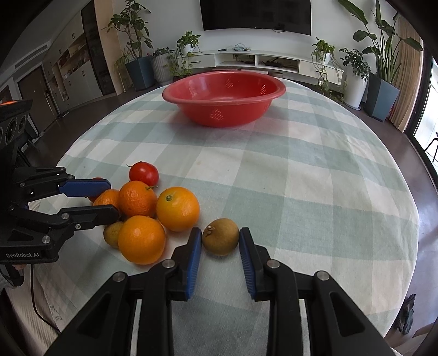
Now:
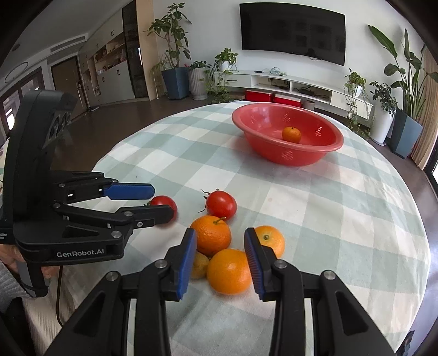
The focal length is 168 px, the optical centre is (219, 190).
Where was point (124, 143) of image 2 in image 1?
[80, 140]
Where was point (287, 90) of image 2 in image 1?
[253, 64]
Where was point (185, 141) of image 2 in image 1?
[128, 125]
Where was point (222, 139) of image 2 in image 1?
[162, 116]
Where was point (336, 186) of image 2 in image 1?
[282, 141]
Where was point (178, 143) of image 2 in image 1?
[122, 128]
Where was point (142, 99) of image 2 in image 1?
[110, 95]
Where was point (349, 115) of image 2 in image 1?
[320, 82]
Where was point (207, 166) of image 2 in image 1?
[143, 143]
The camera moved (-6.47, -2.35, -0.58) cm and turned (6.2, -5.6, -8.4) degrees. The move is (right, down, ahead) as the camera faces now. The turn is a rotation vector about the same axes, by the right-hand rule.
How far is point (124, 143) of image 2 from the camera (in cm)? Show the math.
Same point in image 1: (80, 140)
Lens distortion: too large to triangulate
Depth by eye ≈ 33.4 cm
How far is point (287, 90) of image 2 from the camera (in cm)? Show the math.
Same point in image 1: (253, 64)
Lens distortion: too large to triangulate
Depth by eye ≈ 165.5 cm
